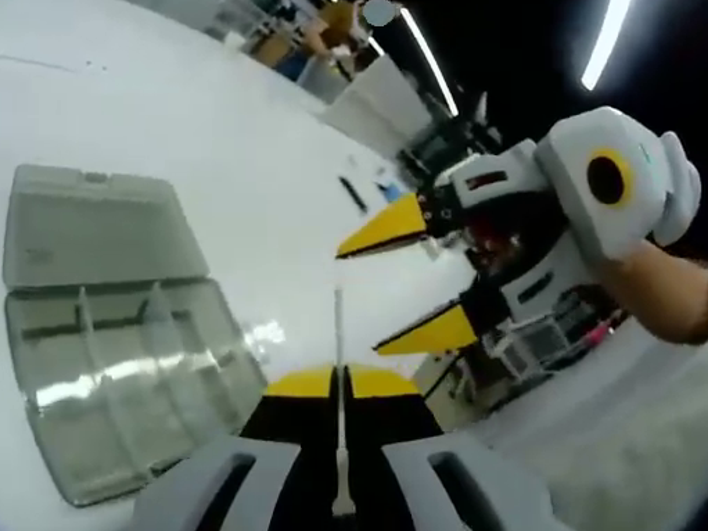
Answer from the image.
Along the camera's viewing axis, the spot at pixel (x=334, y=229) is 21.1in out.
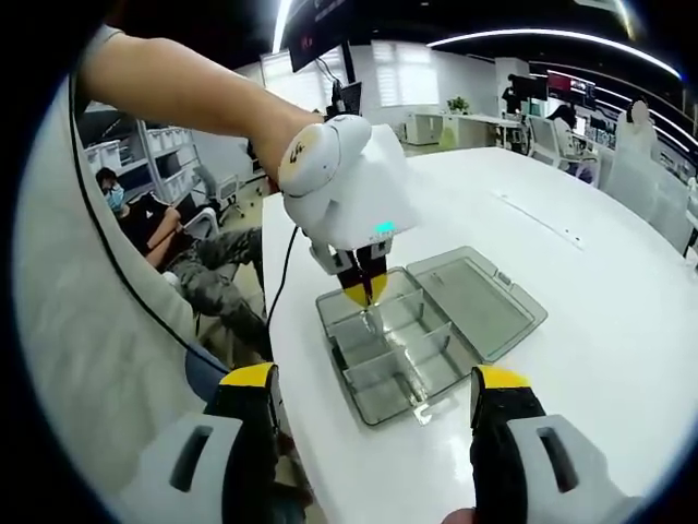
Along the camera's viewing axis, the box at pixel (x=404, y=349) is 7.9in out.
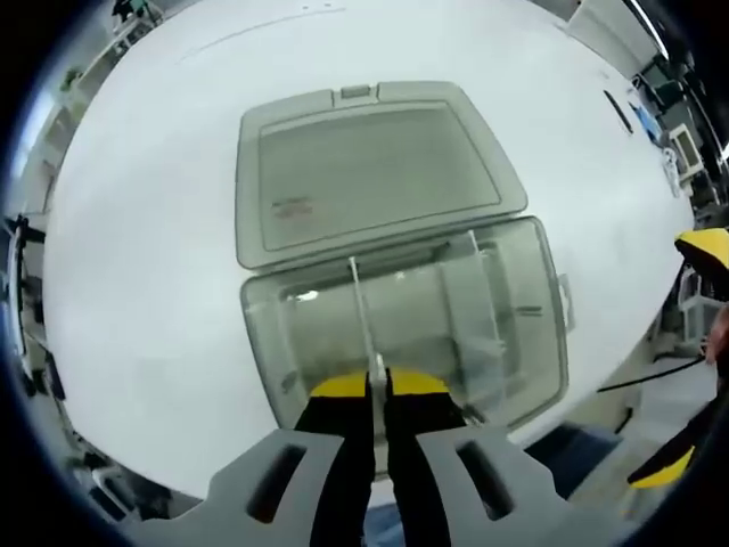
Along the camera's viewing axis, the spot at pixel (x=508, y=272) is 6.0in out.
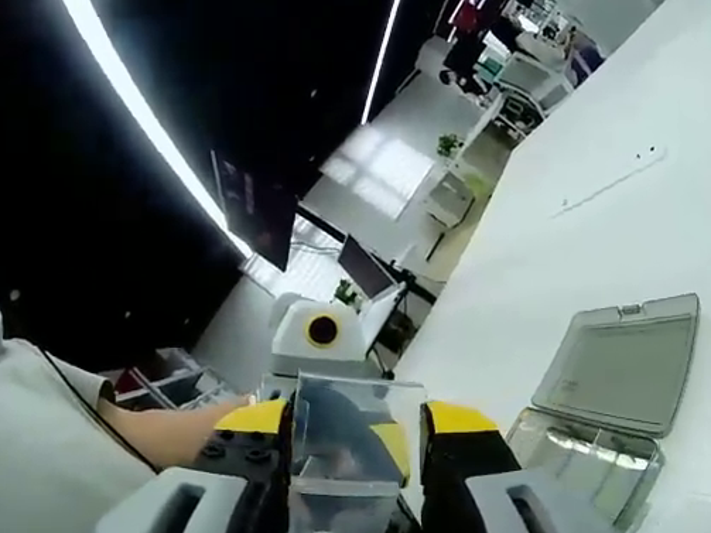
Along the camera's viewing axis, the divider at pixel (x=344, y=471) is 3.9in out.
